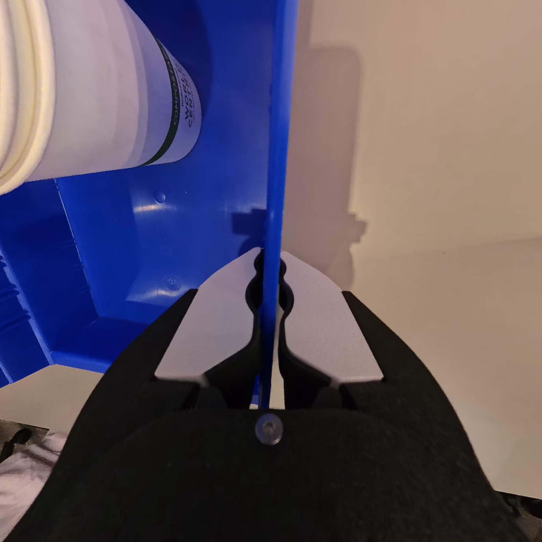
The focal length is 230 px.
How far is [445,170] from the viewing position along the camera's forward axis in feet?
0.47

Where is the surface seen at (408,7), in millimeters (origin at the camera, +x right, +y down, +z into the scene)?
(70, -135, 116)

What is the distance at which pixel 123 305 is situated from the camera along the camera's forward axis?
223 millimetres

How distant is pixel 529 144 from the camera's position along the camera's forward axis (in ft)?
0.43

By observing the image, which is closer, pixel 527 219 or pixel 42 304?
pixel 527 219

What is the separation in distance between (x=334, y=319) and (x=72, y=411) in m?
0.45

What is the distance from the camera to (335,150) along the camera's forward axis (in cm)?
14.8

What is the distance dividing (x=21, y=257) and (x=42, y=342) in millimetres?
74

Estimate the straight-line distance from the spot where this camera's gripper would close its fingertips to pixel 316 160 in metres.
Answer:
0.07

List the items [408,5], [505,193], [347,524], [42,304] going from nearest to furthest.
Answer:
[347,524] → [408,5] → [505,193] → [42,304]

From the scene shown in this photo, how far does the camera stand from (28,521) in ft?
0.13

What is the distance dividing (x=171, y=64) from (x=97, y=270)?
0.602ft

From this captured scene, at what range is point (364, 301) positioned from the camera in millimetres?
188

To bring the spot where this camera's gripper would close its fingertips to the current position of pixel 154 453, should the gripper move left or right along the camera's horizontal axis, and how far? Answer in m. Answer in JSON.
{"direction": "left", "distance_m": 0.022}

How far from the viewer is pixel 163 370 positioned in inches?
2.50

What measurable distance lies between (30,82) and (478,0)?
191 mm

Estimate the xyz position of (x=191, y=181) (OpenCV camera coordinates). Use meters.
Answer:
(-0.058, -0.066, 0.166)

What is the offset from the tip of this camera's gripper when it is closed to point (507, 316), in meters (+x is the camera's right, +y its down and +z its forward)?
(0.180, 0.045, 0.030)

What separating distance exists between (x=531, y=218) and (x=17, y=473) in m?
0.78

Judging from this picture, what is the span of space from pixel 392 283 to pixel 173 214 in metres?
0.18

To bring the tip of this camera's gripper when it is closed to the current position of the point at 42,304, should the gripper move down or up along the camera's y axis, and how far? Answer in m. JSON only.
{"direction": "down", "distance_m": 0.038}

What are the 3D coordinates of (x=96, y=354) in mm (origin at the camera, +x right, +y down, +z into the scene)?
(-153, 73, 199)

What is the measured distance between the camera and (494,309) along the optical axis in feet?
0.56

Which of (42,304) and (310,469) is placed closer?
(310,469)

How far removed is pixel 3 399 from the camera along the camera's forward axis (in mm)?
356

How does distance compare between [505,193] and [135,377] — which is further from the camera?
[505,193]

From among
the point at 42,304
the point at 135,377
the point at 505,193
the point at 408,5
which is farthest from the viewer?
the point at 42,304
